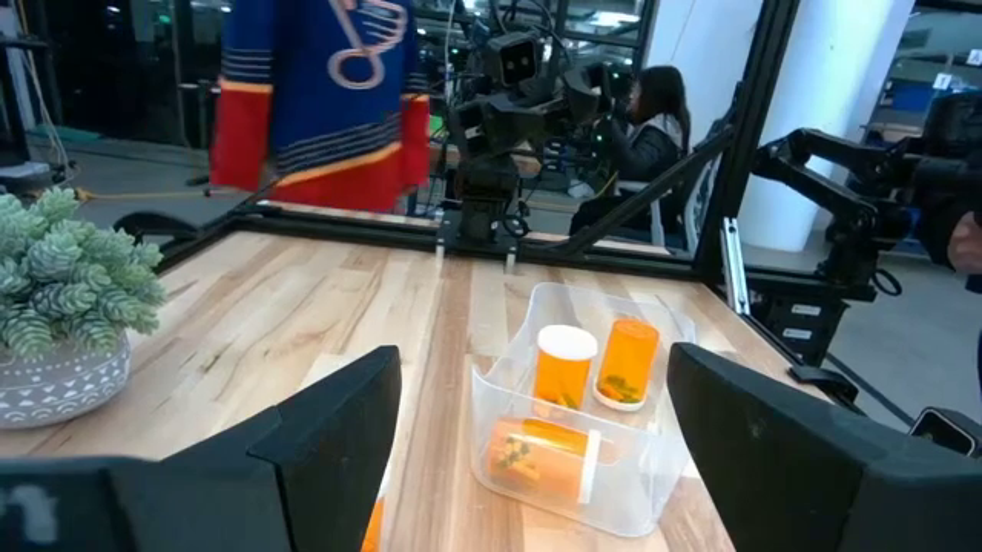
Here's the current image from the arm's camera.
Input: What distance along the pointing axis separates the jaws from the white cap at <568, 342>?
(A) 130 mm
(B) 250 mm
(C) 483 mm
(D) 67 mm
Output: (B)
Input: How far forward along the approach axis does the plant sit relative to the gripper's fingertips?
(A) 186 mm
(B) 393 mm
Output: (A)
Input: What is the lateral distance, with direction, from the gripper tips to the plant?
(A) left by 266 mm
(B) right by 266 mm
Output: (A)
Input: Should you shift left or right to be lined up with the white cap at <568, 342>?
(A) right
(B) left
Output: (A)
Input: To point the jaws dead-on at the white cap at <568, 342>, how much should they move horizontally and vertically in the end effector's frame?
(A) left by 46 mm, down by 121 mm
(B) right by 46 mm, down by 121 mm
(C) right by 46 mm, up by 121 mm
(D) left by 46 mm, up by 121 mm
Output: (B)
